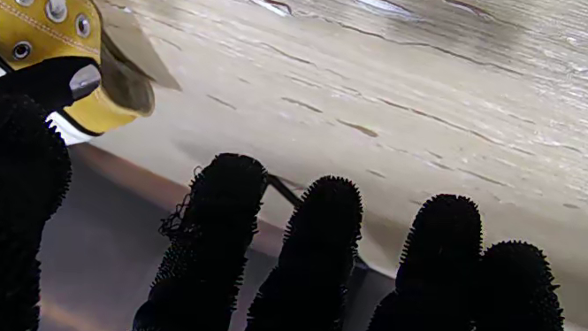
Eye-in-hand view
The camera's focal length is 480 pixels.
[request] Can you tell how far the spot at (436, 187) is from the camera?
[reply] Depth: 26 centimetres.
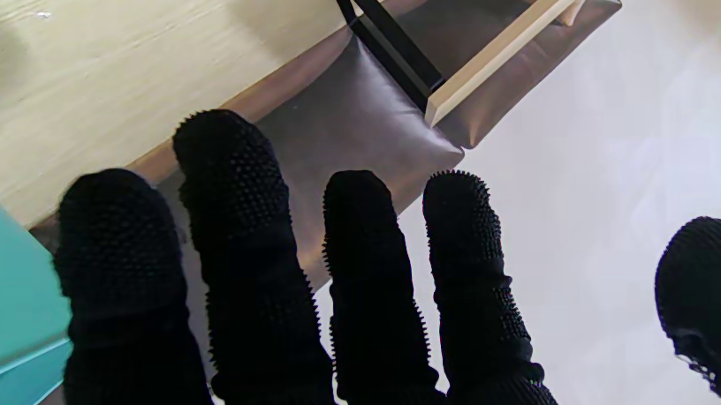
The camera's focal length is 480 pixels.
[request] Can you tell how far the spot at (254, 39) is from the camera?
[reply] Depth: 47 centimetres.
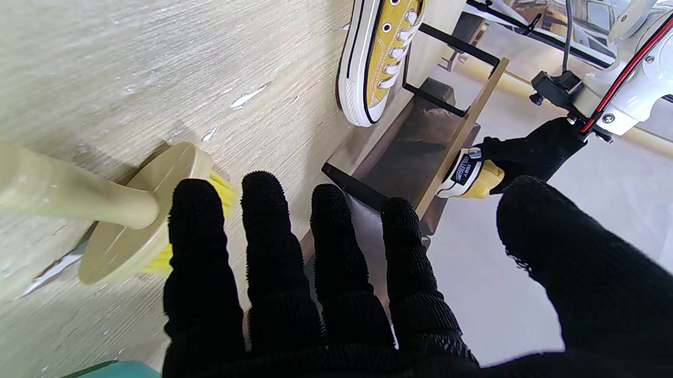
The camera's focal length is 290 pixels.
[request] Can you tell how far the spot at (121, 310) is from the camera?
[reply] Depth: 20 centimetres.
